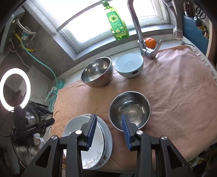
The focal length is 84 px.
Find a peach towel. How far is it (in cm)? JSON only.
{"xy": [169, 84], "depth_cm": 23.0}
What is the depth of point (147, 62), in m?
0.311
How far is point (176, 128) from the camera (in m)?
0.165
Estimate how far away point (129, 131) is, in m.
0.079
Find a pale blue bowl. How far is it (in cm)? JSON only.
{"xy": [129, 65], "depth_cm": 30.8}
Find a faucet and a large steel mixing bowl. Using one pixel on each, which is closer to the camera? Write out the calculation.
Faucet: at (137, 27), depth ≈ 23.8 cm
Large steel mixing bowl: at (97, 72), depth ≈ 37.0 cm
Comparison: 23.8 < 37.0
Answer: faucet
